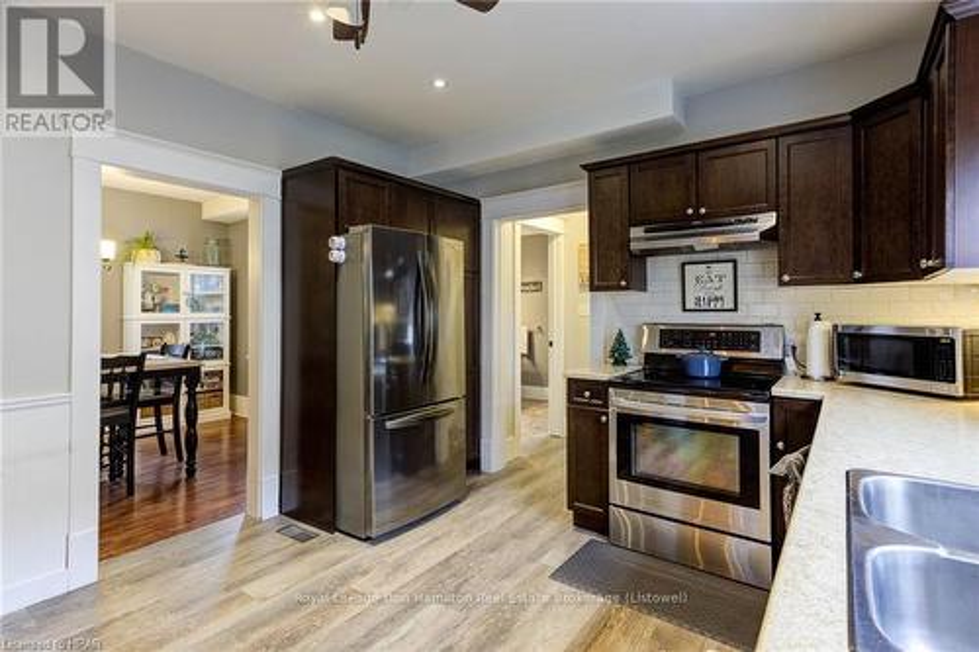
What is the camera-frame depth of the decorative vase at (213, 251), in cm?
623.0
